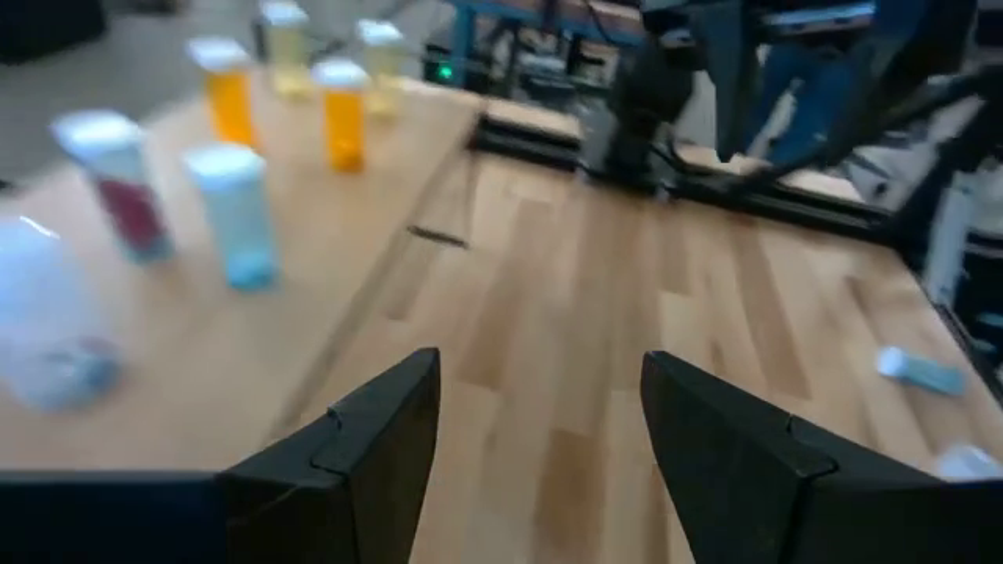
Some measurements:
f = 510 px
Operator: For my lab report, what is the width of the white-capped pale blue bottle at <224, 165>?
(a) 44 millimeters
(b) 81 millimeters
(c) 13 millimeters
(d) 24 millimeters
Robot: (d) 24 millimeters
